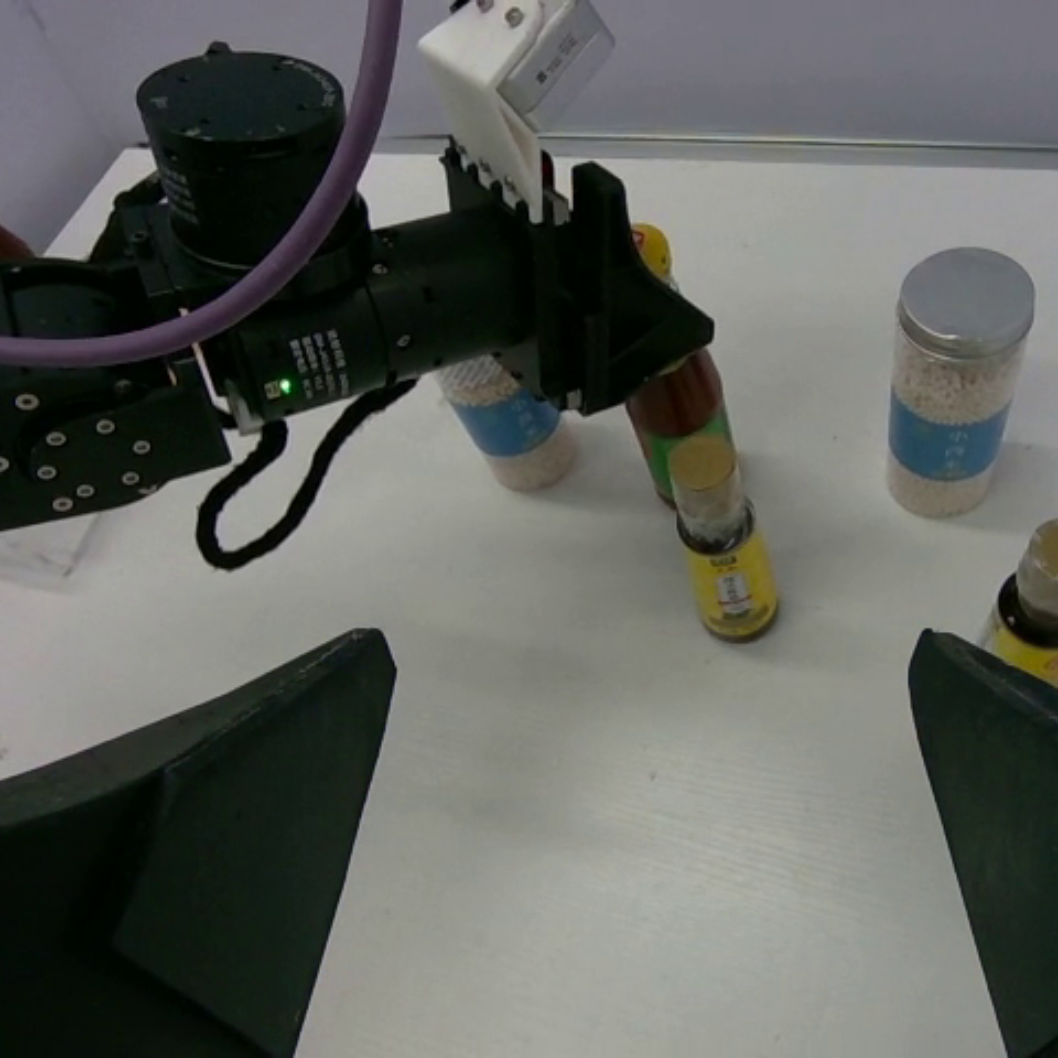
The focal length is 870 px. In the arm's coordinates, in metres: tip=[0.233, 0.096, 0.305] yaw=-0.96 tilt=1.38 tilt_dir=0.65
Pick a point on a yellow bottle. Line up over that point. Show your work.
Yellow bottle: at (728, 578)
Where the gripper would land: (776, 890)
Gap right in the image ≈ -0.008 m
Gap up in the image ≈ 0.129 m
Image right, in the arm's axes = (cos(yaw), sin(yaw)) = (cos(-0.96), sin(-0.96)) = (0.574, -0.819)
Image up, in the arm's axes = (-sin(yaw), cos(yaw)) = (0.819, 0.574)
Move = gap right × image right + gap up × image up = -0.008 × (0.574, -0.819) + 0.129 × (0.819, 0.574) = (0.101, 0.081) m
Target = tip + move = (0.233, 0.096) + (0.101, 0.081) = (0.334, 0.177) m
Distance to move = √(0.101² + 0.081²) = 0.129 m
Lined up before the move (within 0.02 m)? 0.129 ≥ 0.02, so no
